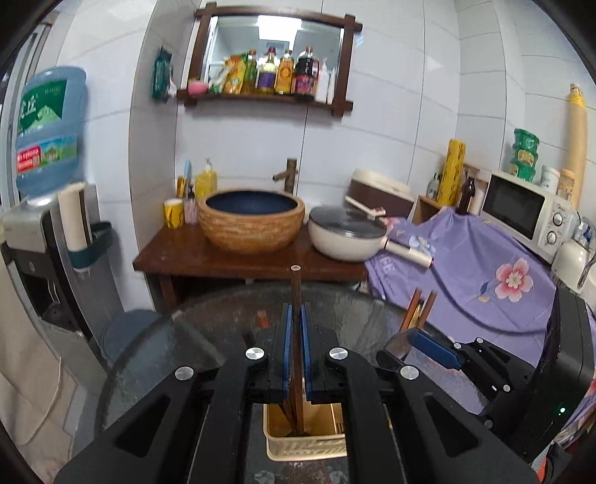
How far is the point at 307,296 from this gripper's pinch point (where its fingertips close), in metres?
0.475

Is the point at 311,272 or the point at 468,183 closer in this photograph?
the point at 311,272

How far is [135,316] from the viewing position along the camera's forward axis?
70.8 cm

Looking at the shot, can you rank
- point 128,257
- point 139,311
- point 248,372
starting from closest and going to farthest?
point 248,372, point 128,257, point 139,311

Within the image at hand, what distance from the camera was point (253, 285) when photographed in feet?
2.007

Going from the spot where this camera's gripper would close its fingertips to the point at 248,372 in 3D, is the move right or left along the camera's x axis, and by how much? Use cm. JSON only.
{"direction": "left", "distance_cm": 1.7}

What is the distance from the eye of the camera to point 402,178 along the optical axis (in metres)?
1.102

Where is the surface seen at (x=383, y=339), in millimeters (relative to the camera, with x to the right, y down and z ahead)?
(200, 207, 478)

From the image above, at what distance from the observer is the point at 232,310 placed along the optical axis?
1.676 feet

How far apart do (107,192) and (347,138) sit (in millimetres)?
1025

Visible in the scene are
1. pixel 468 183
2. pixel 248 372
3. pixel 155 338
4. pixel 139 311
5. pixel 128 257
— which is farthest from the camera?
pixel 468 183

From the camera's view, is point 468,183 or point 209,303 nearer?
point 209,303

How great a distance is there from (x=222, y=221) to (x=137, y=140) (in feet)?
1.380

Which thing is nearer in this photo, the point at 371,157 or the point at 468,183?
the point at 468,183

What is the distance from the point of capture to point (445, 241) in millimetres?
859

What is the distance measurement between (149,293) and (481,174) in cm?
159.7

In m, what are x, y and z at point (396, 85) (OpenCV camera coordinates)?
(0.497, -0.834, 0.853)

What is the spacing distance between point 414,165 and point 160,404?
52.42 inches

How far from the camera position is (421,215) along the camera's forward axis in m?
1.167

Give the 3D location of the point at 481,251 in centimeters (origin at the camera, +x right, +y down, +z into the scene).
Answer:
(74.0, 0.4, 70.3)

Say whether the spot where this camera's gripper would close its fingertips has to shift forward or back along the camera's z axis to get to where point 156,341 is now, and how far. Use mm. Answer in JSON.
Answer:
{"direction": "forward", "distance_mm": 249}

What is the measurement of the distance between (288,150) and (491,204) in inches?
38.42

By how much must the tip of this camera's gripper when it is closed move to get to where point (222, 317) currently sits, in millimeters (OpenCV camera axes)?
(-171, 118, 354)

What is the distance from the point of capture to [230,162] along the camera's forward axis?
0.956 m

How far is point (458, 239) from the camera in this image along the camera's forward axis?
2.678ft

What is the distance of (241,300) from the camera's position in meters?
0.549

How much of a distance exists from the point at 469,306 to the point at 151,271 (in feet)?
3.557
